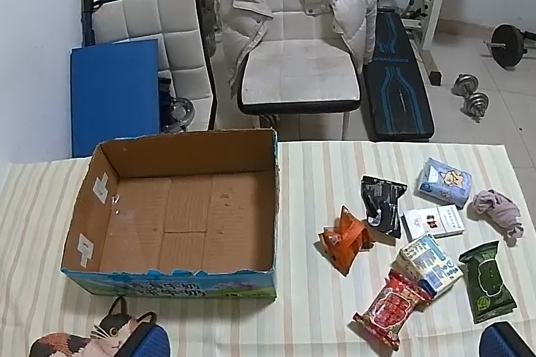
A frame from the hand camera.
The black pouch is the target; the vertical direction the red packet needs to travel in the image is up.
To reach the white flat box @ column 435, row 222, the orange snack bag @ column 344, row 237 would have to move horizontally in the image, toward the right.
The horizontal direction the open cardboard box @ column 177, row 218 must move in the image to reach the red packet is right.
The horizontal direction the pale blue tissue pack @ column 444, row 181 must move in the image to reach the orange snack bag @ column 344, row 237 is left.
Horizontal centring requires the blue-and-white pack @ column 430, row 264 to move toward the left.
In this photo, the way the dark green wipes pack @ column 488, row 282 must go, left or right, to reach the orange snack bag @ column 344, row 237 is left.
